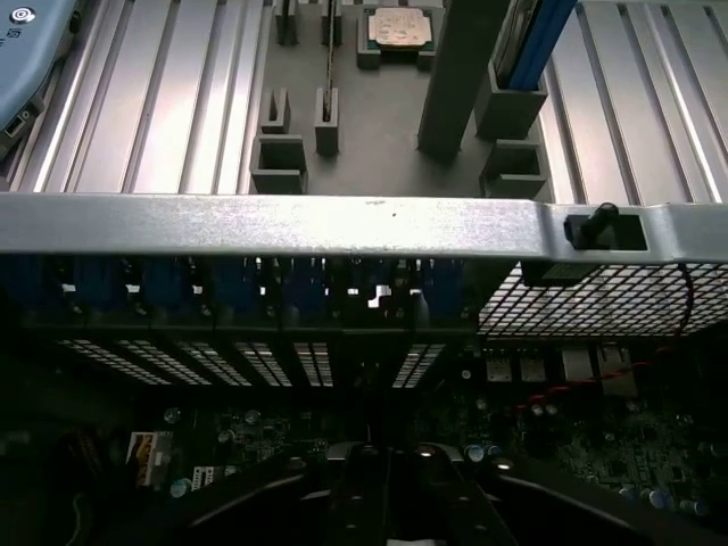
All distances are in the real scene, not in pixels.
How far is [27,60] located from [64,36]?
4.5cm

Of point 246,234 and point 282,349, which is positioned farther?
point 282,349

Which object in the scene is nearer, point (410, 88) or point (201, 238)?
point (201, 238)

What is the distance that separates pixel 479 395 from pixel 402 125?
20.5cm

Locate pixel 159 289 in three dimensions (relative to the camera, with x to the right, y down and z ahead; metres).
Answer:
(-0.060, 0.003, 0.132)

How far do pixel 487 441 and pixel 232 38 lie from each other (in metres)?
0.37

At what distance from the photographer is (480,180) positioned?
0.31 m

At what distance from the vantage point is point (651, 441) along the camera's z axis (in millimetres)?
231

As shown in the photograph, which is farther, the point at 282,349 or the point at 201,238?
the point at 282,349

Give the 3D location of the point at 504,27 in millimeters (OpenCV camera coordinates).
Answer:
(91, -162, 286)

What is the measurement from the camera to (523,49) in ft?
0.90

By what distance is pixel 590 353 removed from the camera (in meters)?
0.22

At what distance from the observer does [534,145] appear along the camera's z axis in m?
0.28

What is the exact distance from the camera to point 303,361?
0.581 ft

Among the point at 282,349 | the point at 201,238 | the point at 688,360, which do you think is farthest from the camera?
the point at 688,360

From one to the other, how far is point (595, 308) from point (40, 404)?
8.37 inches

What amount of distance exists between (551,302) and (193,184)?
0.25 m

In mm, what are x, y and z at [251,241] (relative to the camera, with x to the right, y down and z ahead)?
(-26, -9, 104)

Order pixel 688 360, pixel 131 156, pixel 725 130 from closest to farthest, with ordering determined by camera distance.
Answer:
1. pixel 688 360
2. pixel 131 156
3. pixel 725 130

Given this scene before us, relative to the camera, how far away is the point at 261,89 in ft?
1.16

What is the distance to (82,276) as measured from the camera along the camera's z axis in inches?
5.07

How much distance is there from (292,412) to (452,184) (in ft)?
0.61

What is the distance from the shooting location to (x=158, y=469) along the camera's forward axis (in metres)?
0.21
